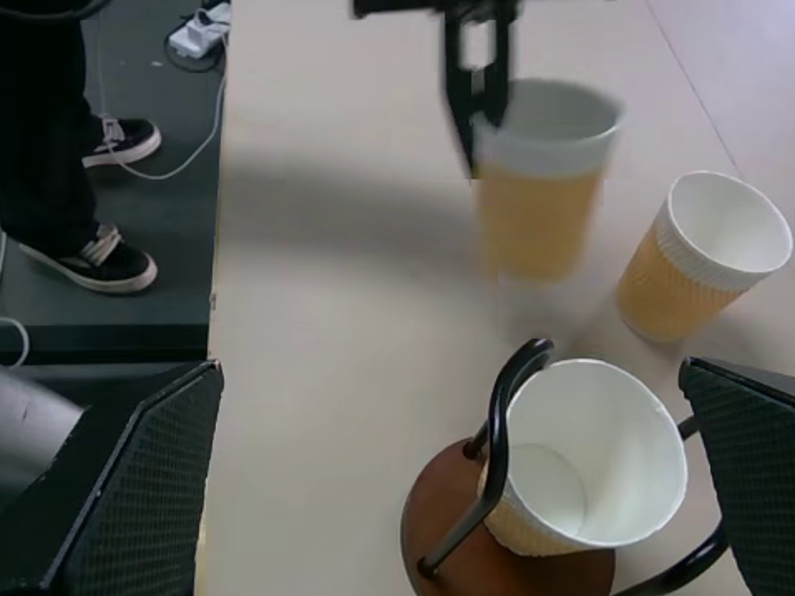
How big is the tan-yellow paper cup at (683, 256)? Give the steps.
Physical span ~ 10.1 cm
Opposite edges: (619, 306), (763, 197)
Apparent span = sqrt((763 - 619)**2 + (306 - 197)**2) = 181 px
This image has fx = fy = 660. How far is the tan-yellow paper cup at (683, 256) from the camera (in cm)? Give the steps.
Distance = focal length * physical span / apparent span = 660 * 10.1 / 181 = 36.8 cm
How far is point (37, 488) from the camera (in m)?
0.07
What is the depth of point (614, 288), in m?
0.43
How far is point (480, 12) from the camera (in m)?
0.30
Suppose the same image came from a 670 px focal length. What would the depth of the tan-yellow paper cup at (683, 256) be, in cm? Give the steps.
Distance = focal length * physical span / apparent span = 670 * 10.1 / 181 = 37.4 cm
